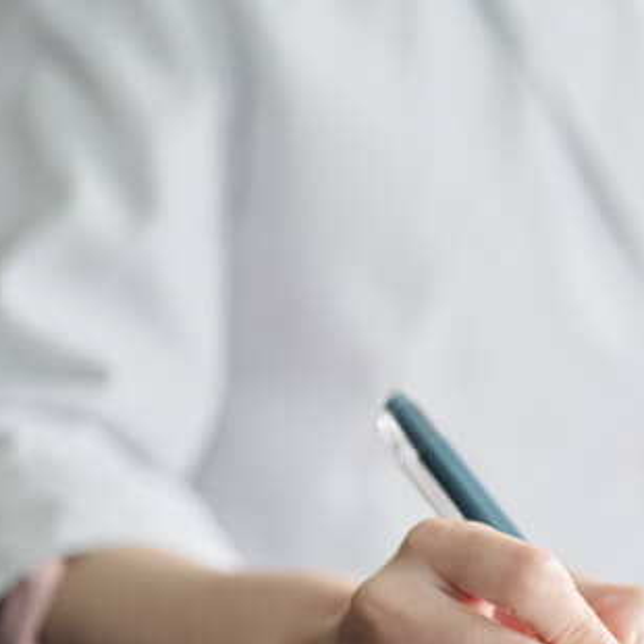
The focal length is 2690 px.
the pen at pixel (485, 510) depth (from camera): 71.4 centimeters
